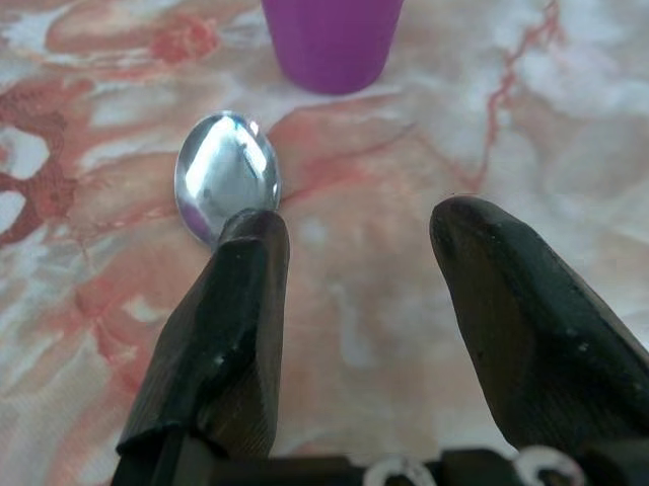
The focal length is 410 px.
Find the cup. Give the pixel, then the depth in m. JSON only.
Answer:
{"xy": [331, 42], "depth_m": 0.162}

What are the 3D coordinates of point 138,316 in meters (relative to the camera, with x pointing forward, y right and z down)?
(0.148, -0.068, 0.029)

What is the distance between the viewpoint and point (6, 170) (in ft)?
0.632

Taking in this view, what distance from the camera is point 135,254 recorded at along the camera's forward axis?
16.2cm

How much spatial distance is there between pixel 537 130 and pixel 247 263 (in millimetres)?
172

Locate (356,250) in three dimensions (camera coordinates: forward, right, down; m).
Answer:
(0.157, 0.013, 0.005)

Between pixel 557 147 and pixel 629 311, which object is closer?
pixel 629 311

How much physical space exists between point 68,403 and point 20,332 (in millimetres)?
37

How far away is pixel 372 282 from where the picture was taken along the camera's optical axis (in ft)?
0.490

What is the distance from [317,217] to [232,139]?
0.149 feet

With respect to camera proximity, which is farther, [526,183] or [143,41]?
[143,41]

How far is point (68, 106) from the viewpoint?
0.690 feet

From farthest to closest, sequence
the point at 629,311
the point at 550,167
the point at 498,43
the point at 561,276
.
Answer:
the point at 498,43 > the point at 550,167 > the point at 629,311 > the point at 561,276

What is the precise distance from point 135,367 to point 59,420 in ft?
0.088

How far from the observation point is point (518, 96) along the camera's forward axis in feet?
0.652

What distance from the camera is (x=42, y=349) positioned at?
0.143 metres

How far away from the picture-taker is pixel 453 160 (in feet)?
0.588

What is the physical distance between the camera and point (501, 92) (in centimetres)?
20.0
